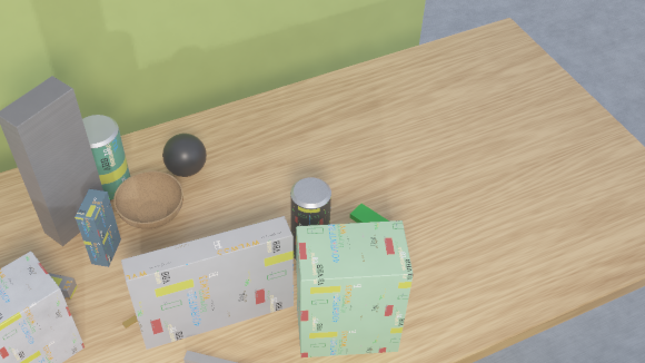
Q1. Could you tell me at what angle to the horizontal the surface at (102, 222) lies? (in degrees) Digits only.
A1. 90

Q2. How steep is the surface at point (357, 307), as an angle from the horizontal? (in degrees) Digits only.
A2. 90

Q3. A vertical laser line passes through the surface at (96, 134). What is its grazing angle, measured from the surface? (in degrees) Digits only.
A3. 90

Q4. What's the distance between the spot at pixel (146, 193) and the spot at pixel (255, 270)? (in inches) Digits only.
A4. 11.4

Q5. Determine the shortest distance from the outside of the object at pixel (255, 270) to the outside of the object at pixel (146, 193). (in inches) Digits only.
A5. 5.5

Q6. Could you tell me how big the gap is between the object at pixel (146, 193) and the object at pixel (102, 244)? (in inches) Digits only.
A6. 0.5

